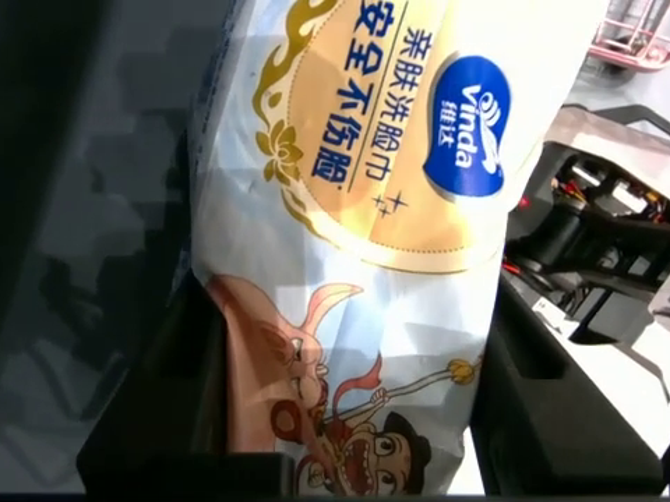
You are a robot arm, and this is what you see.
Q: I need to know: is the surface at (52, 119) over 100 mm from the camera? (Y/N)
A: Y
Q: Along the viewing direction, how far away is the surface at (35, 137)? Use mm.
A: 196 mm or so.
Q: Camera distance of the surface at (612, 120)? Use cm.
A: The camera is 92.8 cm from the surface at (612, 120).
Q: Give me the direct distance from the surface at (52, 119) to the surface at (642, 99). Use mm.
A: Straight line: 1120 mm.
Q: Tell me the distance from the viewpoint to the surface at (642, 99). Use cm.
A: Estimated at 98.6 cm.
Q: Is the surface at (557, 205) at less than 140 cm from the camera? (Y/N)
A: Y
